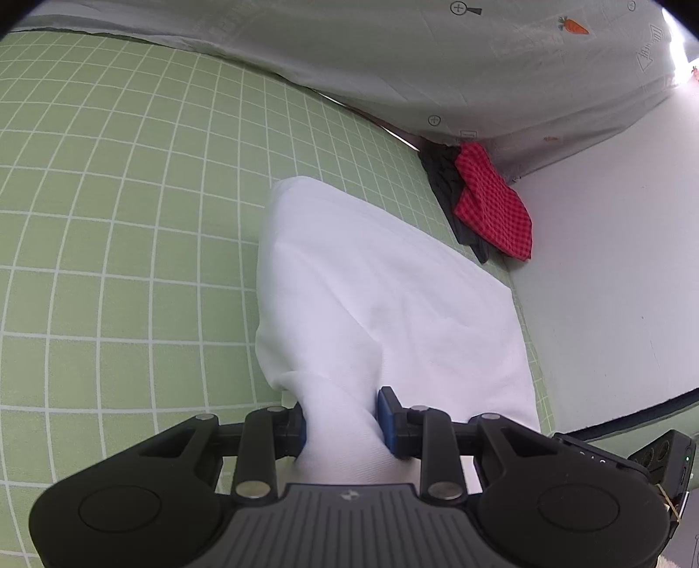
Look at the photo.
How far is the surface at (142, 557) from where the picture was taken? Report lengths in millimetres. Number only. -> 34
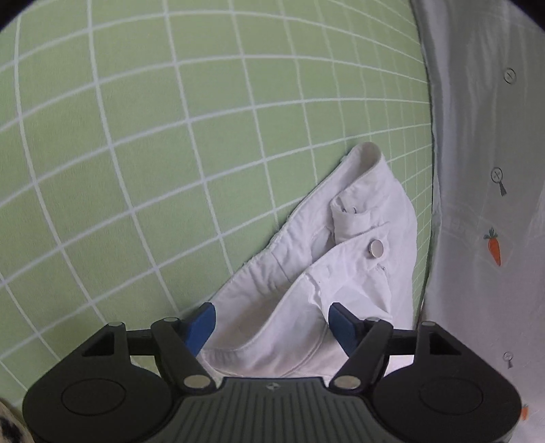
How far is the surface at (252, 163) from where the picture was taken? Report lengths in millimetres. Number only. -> 155
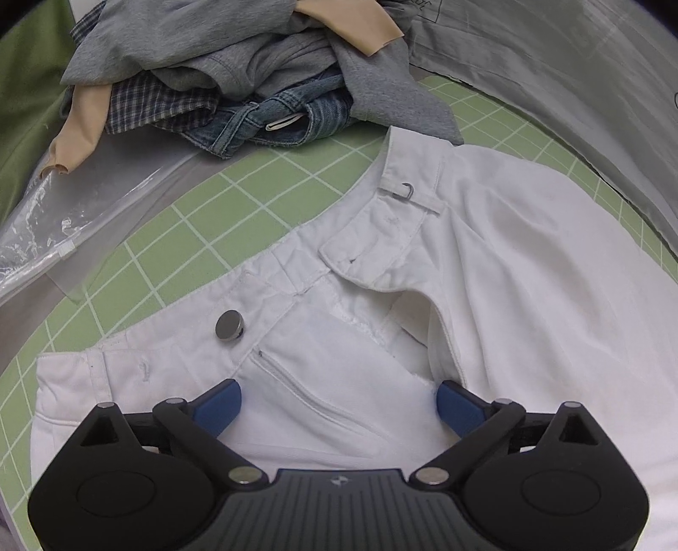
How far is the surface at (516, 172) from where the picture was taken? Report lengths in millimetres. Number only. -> 185
